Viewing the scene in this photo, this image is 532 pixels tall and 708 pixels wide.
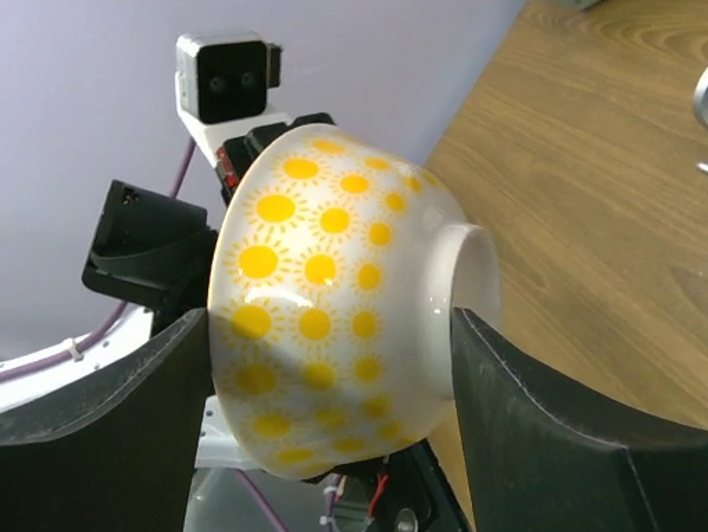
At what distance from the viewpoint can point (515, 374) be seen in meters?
0.097

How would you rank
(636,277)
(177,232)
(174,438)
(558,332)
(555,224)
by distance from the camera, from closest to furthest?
(174,438) → (177,232) → (636,277) → (558,332) → (555,224)

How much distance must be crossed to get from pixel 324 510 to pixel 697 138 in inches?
19.99

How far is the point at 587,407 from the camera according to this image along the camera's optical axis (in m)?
0.081

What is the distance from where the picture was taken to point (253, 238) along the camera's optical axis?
141 mm

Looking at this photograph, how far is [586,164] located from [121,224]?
0.364 metres

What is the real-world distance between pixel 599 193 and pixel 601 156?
34mm

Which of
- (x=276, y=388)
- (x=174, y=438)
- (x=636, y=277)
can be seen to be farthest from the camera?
(x=636, y=277)

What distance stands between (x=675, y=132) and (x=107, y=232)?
39.0cm

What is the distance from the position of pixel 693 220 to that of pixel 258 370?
33.9cm

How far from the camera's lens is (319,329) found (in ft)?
0.445

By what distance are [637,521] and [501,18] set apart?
70.2 centimetres

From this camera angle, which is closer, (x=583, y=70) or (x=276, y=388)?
(x=276, y=388)

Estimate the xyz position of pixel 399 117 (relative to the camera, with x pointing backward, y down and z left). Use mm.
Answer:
(-691, -190, -58)

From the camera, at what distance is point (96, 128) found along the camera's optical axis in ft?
1.984

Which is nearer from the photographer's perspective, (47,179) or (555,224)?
(555,224)

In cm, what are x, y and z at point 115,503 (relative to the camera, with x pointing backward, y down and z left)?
(-8.7, 3.8, 3.8)

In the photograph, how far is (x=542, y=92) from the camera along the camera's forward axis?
53.1cm

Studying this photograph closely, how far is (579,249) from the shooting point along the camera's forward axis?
43.1 centimetres

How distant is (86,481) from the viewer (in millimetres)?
78

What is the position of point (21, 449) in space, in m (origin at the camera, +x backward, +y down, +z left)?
(-0.064, 0.021, 0.039)

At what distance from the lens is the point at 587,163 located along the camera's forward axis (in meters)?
0.452

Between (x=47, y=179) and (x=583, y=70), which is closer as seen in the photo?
(x=583, y=70)
